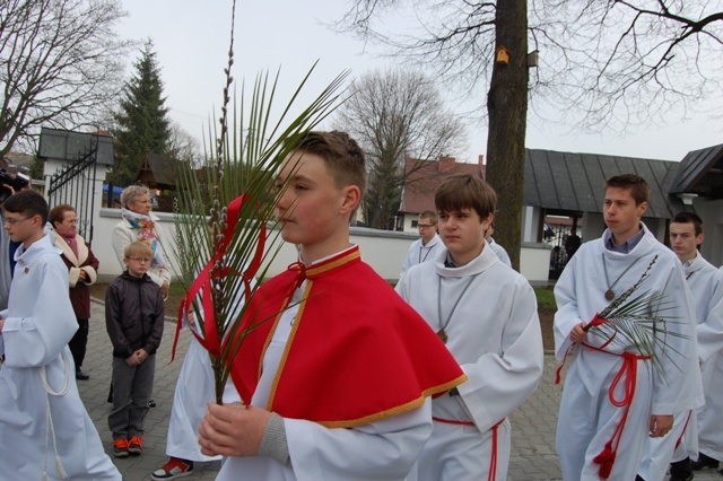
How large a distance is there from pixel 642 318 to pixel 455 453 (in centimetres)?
173

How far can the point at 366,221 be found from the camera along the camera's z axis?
131ft

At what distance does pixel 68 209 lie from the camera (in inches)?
275

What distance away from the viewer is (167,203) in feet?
53.7

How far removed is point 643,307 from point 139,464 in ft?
13.1

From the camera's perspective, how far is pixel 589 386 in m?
4.19

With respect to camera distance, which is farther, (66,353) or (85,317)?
(85,317)

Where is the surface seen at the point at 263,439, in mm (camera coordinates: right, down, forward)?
(-253, 517, 1694)

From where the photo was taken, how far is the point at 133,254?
5.62 m

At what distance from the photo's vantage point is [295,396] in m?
1.78

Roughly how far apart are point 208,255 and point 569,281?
137 inches

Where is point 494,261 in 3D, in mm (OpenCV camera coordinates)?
(671, 106, 3303)

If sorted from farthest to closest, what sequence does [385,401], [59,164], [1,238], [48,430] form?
[59,164], [1,238], [48,430], [385,401]

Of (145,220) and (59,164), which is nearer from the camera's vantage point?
(145,220)

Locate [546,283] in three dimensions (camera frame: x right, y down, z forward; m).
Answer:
(5.74, 1.35, 20.30)

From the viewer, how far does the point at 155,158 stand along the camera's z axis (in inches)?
1471

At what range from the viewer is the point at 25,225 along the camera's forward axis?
4.48 meters

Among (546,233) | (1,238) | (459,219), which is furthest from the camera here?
(546,233)

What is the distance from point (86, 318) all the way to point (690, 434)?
621cm

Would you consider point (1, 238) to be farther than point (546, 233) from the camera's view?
No

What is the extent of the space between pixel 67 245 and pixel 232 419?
5949mm

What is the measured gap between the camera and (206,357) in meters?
5.22

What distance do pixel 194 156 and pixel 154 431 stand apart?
15.7ft
